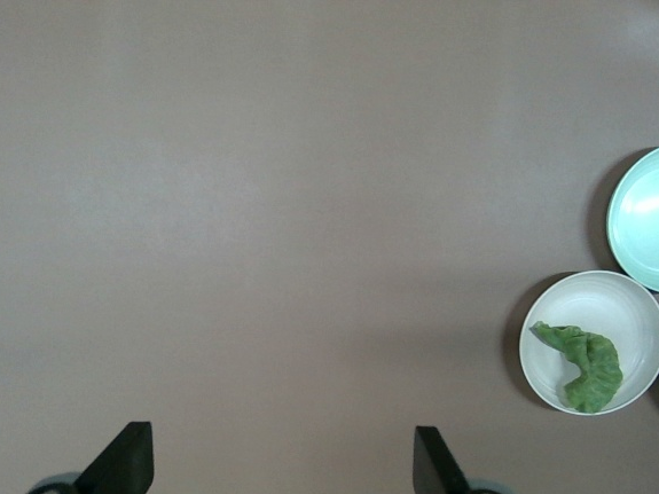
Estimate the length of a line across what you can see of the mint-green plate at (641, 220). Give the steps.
Physical size ≈ 16.2 cm
Opposite edges: (641, 159), (641, 283)
Size in pixels = 283 - 159 = 124 px
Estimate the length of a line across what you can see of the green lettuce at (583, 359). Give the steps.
Physical size ≈ 11.9 cm
Opposite edges: (567, 326), (606, 404)
Size in pixels = √((606 - 567)² + (404 - 326)²) = 87 px
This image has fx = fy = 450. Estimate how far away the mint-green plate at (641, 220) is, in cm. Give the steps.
Depth = focal length · physical size / size in pixels = 450 · 16.2 / 124 = 58.8 cm
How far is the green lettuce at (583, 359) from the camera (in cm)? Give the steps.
Depth = focal length · physical size / size in pixels = 450 · 11.9 / 87 = 61.6 cm
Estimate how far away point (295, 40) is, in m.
0.576
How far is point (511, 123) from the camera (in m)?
0.585
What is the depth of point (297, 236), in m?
0.601
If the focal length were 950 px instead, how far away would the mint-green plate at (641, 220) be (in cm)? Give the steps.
Depth = focal length · physical size / size in pixels = 950 · 16.2 / 124 = 124.1 cm
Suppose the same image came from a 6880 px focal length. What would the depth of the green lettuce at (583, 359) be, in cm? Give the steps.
Depth = focal length · physical size / size in pixels = 6880 · 11.9 / 87 = 941.1 cm
